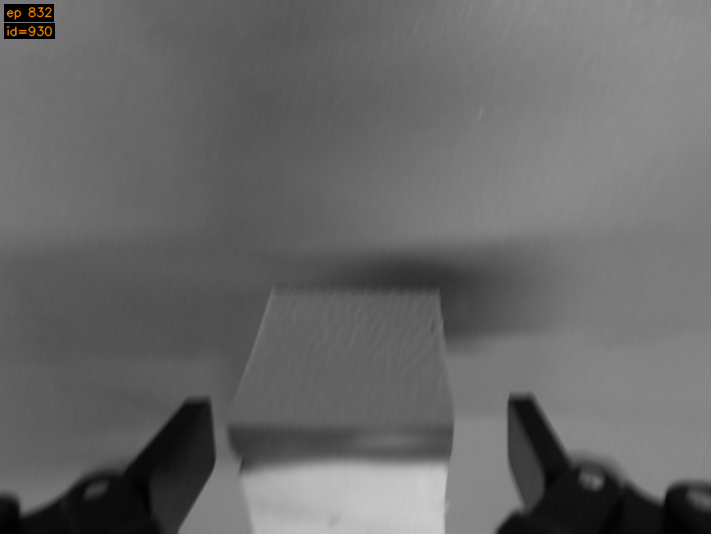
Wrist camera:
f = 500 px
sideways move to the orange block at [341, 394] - Left by 0.4 cm
